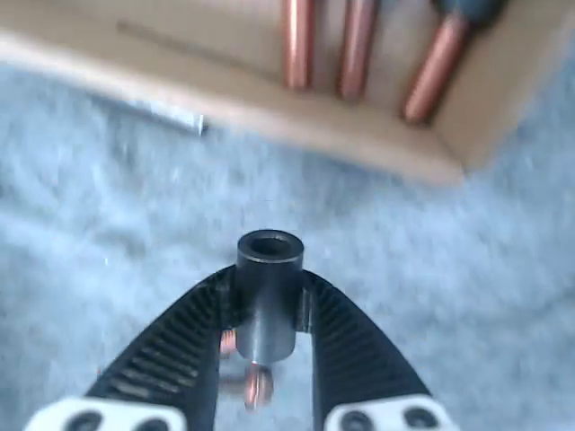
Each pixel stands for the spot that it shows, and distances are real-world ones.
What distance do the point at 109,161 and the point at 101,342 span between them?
0.293ft

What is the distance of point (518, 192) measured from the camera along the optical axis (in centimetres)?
14.7

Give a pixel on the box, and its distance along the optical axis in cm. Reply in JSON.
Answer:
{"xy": [269, 112], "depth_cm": 9.7}

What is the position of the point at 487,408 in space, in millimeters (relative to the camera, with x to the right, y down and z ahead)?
(94, 95, 200)

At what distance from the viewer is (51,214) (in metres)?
0.156

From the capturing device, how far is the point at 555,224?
153 millimetres

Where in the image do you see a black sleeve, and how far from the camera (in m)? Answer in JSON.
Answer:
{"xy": [268, 314], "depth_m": 0.114}

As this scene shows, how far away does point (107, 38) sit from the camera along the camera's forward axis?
4.33 inches

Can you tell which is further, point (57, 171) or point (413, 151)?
point (57, 171)

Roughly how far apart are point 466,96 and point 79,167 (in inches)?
5.16

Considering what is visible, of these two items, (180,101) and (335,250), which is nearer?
(180,101)

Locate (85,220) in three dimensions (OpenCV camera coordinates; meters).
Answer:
(-0.081, 0.002, 0.157)

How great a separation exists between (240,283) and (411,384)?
5.3cm

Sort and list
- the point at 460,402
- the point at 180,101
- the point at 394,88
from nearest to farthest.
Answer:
the point at 180,101 < the point at 394,88 < the point at 460,402

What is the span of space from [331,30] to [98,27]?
2.67 inches

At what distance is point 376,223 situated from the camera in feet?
0.506

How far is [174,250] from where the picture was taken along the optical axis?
16.2cm

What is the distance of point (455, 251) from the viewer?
0.524 ft

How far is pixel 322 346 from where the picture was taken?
97 millimetres
